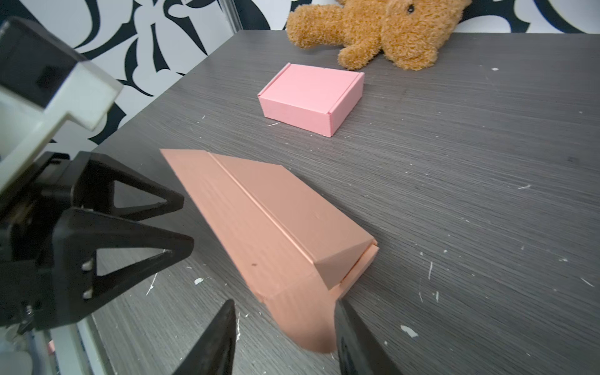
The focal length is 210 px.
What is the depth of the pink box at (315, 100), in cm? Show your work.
Real size ~ 16.9 cm
Edges: (259, 93), (354, 105)
Size in the image = sqrt((354 - 259)**2 + (105 - 93)**2) = 96 px
Depth = focal length * real size / size in the image = 210 * 16.9 / 96 = 37.0 cm
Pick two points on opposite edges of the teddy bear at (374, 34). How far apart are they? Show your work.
Real size ~ 29.7 cm
Edges: (287, 34), (450, 34)
Size in the image = 450 - 287 = 163 px
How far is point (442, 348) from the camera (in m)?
0.171
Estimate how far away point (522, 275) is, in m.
0.183
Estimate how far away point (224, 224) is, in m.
0.125
